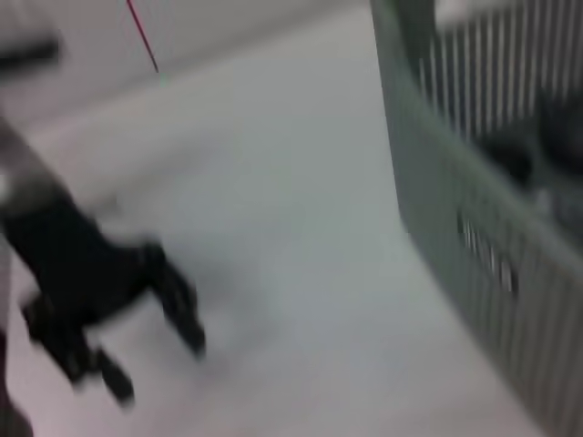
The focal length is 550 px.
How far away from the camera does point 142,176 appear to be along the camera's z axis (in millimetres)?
612

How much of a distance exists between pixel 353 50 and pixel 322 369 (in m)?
0.438

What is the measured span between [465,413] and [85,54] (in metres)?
0.621

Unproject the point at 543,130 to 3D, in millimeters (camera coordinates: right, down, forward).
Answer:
(207, -75, 468)

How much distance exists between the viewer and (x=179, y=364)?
1.418 ft

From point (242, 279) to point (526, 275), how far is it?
260 mm

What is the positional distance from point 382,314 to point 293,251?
0.340 ft

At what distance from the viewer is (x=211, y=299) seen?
0.471 meters

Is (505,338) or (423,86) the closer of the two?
(505,338)

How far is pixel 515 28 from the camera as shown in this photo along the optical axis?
1.455 feet

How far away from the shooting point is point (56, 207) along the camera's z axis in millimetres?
371

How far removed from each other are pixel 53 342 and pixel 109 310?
3.6 centimetres

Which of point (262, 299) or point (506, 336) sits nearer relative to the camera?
point (506, 336)

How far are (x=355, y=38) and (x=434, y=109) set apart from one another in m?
0.436

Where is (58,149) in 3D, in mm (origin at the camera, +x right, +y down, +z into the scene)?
(-296, -87, 691)

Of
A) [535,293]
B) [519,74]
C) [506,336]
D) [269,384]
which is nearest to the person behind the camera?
[535,293]

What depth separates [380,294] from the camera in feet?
1.433

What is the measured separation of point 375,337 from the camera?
0.411m

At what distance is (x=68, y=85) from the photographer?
734 mm

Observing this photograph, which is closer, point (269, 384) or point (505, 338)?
point (505, 338)

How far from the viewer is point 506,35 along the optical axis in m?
0.445

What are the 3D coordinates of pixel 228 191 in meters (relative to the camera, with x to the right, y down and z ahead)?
(-0.071, -0.029, 0.562)

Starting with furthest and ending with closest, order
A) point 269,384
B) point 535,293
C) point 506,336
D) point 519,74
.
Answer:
point 519,74
point 269,384
point 506,336
point 535,293
